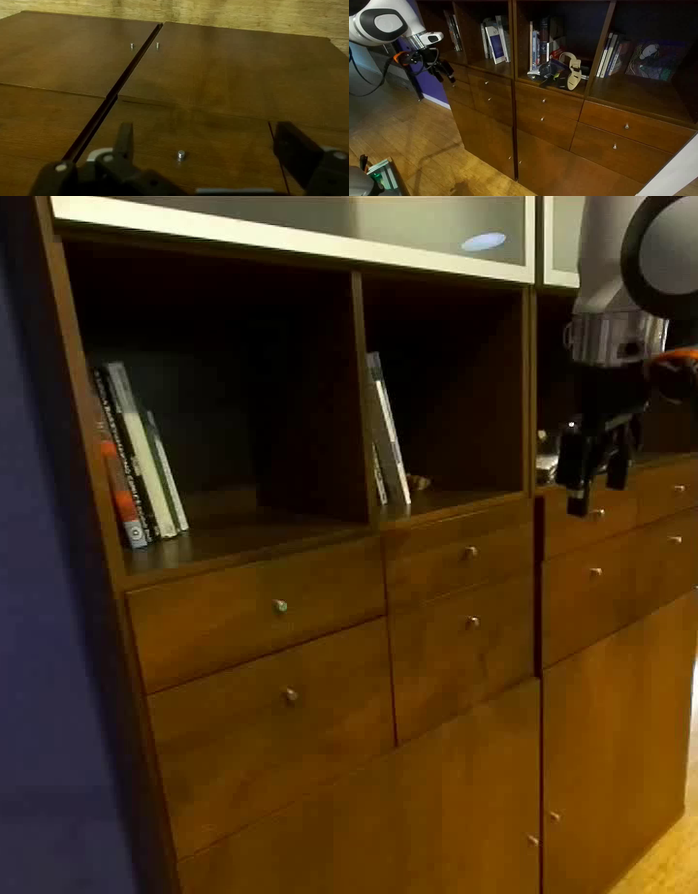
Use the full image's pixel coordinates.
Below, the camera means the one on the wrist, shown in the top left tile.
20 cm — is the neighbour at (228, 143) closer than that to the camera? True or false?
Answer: false
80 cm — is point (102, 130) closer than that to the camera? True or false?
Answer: true
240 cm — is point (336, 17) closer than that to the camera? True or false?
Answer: true
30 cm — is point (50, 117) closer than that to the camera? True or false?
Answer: false
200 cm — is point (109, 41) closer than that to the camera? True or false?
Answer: true
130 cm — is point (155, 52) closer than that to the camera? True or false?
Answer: true
